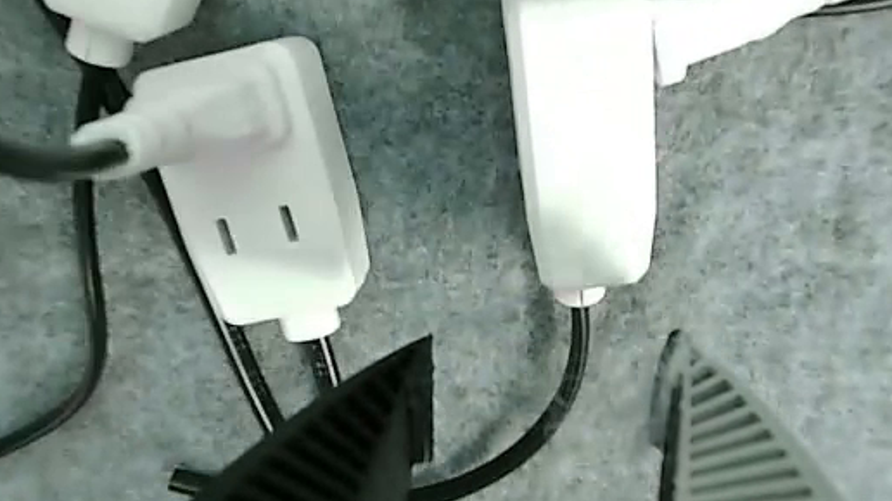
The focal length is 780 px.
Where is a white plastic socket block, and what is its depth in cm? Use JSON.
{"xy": [578, 23], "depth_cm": 11.1}
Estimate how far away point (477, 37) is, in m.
0.143
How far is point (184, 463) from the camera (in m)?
0.179
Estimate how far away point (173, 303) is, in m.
0.165
